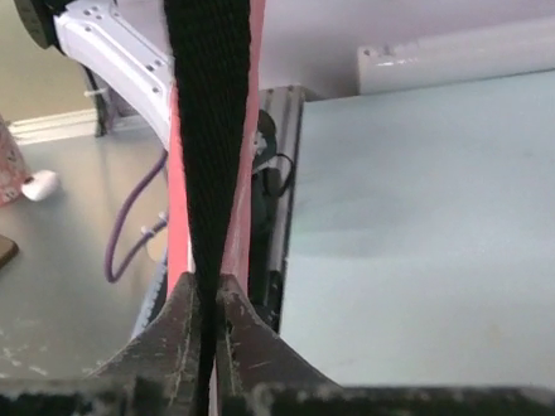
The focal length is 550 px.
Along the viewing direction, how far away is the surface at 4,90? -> 0.959 m.
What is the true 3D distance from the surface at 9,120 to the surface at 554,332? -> 0.909 m.
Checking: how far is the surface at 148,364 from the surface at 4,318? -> 0.526 m.
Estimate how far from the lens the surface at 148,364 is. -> 0.082 m.
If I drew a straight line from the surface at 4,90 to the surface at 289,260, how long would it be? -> 0.725 m.
